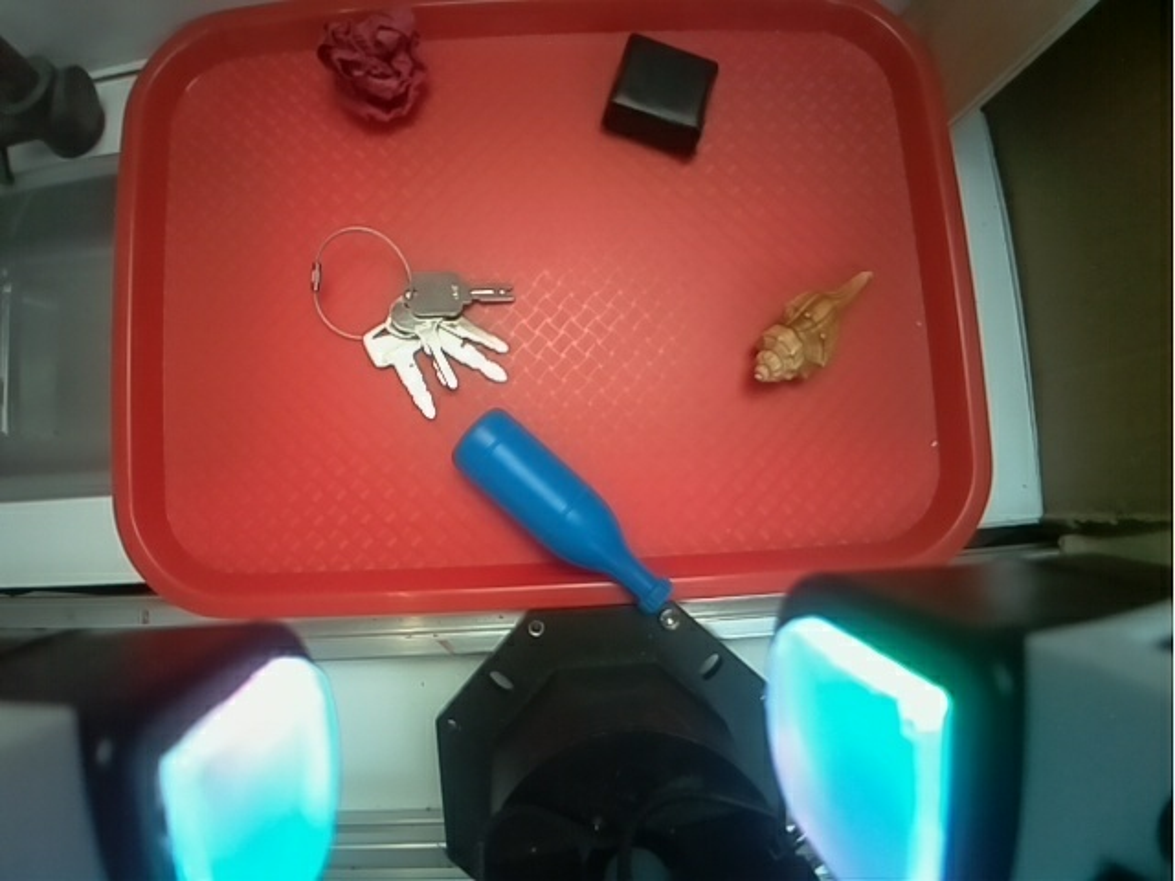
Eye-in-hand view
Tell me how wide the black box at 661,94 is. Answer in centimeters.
4.6 centimeters.

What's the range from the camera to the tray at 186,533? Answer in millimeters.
288 millimeters.

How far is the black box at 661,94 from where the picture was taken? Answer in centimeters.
28.8 centimeters.

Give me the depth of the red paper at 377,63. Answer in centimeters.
28.1 centimeters.

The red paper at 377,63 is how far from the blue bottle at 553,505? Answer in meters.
0.227 meters.

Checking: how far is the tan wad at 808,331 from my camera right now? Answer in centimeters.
26.5 centimeters.

